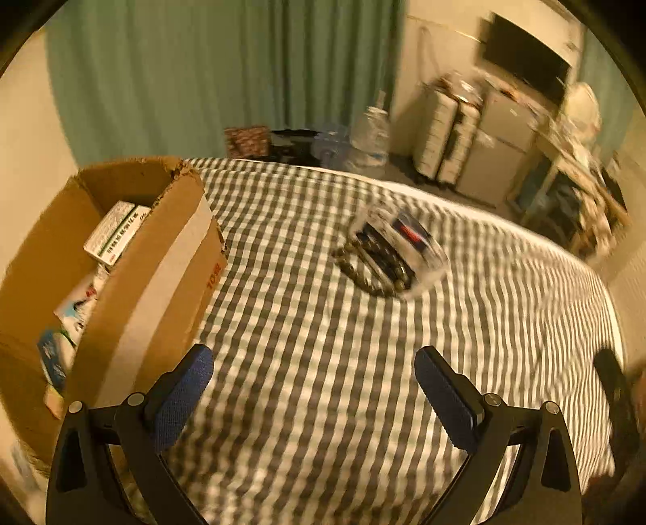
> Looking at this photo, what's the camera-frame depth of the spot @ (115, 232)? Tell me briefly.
Close to 16.9 cm.
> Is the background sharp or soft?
Somewhat soft and blurry
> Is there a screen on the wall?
Yes, a dark one
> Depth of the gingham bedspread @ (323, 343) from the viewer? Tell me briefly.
The gingham bedspread @ (323, 343) sits about 22.2 cm away.
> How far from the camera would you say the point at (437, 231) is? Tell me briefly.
I'd say 29.0 cm.
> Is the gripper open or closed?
Open
